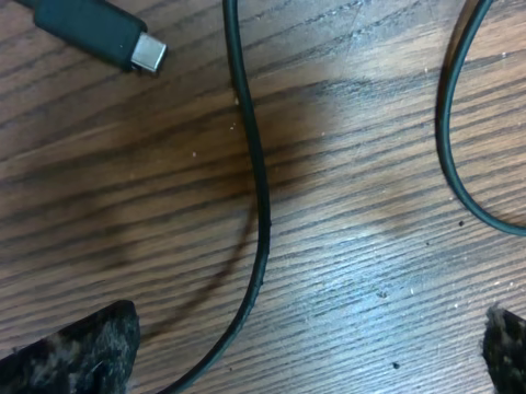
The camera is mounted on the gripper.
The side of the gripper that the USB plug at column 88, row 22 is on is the left.
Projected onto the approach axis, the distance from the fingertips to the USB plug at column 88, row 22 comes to 24 mm.
